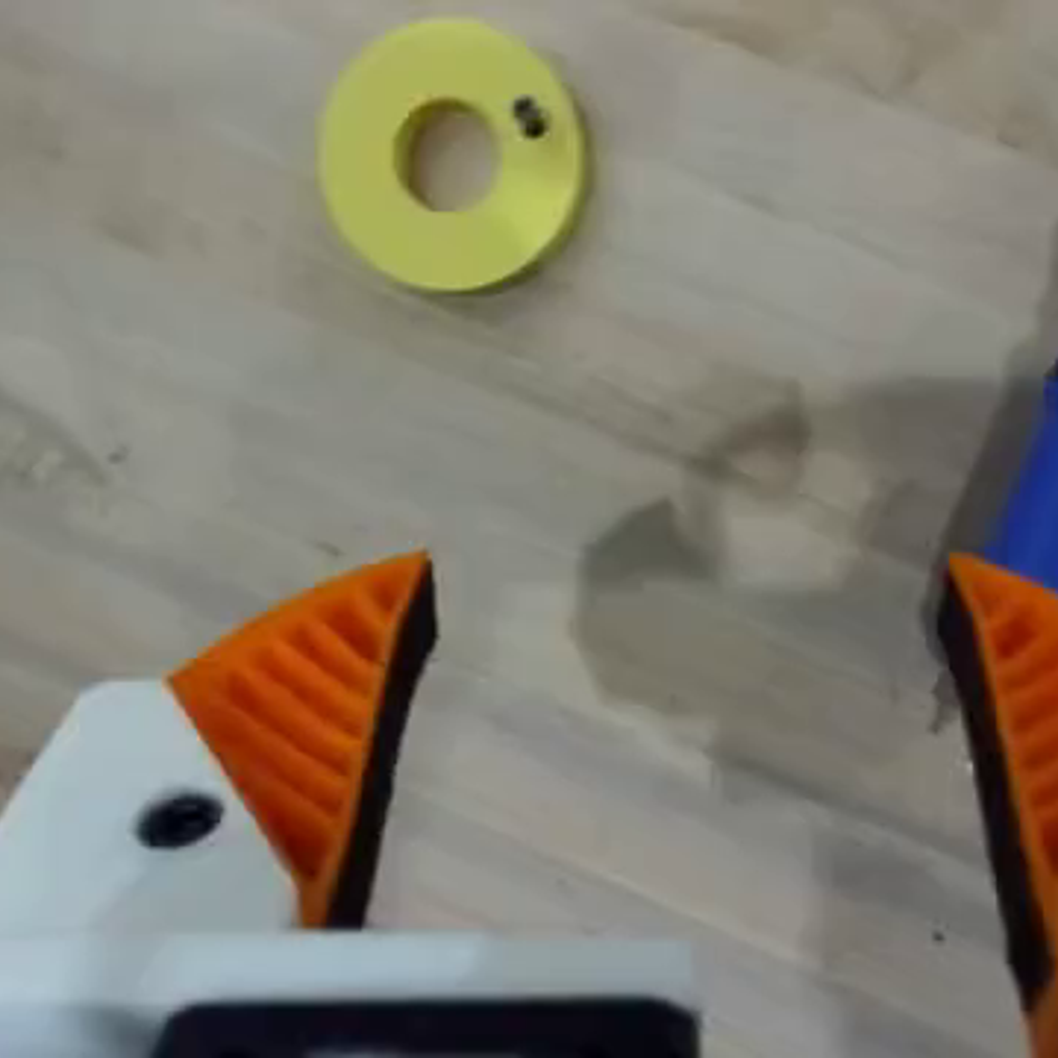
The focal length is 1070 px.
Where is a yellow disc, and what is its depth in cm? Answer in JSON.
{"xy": [445, 60], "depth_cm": 35.2}
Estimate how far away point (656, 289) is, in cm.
36.5
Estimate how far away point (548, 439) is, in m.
0.373
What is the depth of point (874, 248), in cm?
35.6
